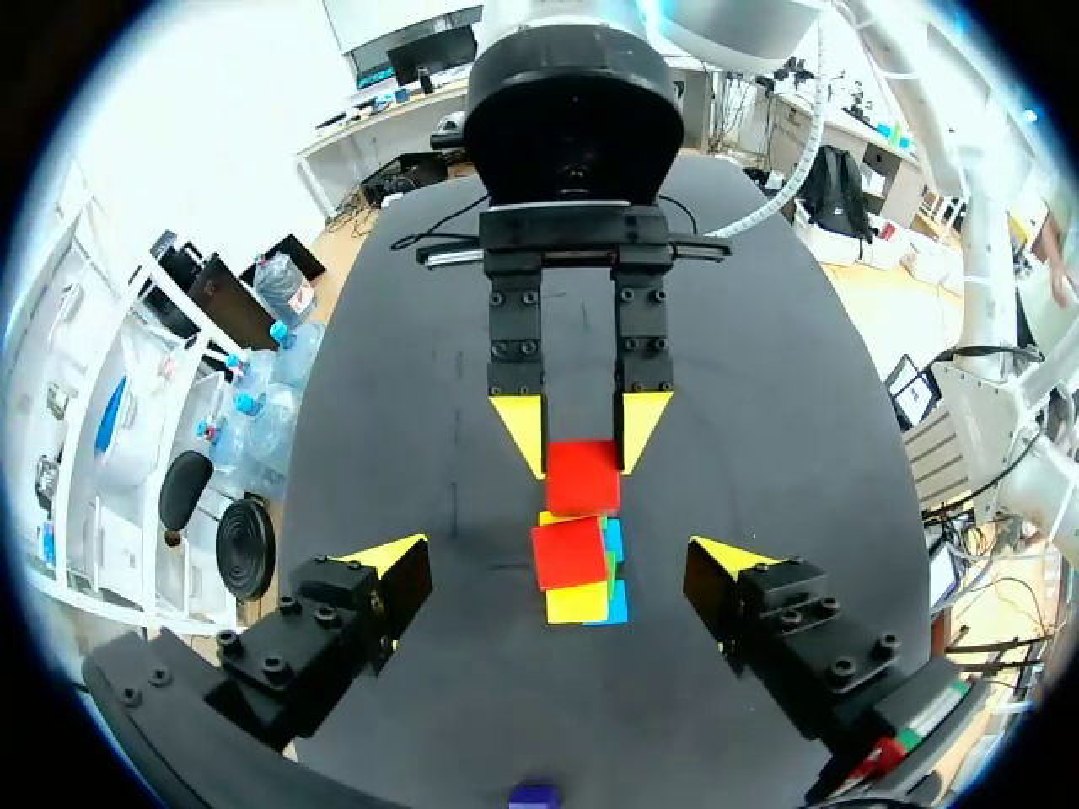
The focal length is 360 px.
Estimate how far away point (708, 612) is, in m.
0.08
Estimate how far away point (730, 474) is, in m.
0.27
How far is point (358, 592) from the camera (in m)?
0.06
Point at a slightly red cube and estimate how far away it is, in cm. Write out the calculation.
Location: (582, 467)
Edges: (547, 478), (619, 478)
Size in the image = 619 - 547 = 72 px
Actual size ≈ 3.2 cm
Depth = focal length × actual size / size in the image = 360 × 3.2 / 72 = 16.0 cm
